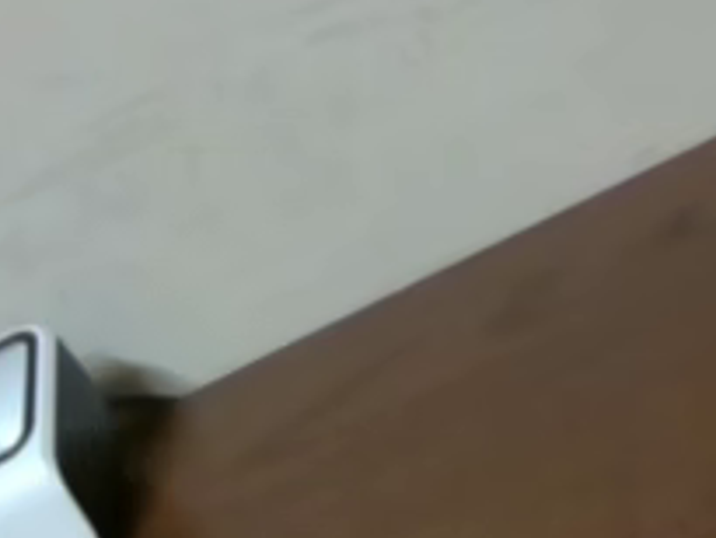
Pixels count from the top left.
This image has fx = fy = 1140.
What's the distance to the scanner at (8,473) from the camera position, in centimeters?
Approximately 51.6 cm
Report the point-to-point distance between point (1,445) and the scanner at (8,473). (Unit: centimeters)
Approximately 1.9 cm
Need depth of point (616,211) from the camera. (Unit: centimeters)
Approximately 58.9 cm
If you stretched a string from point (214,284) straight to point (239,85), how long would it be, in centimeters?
Approximately 11.0 cm
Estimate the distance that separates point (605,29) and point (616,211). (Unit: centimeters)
Approximately 9.3 cm
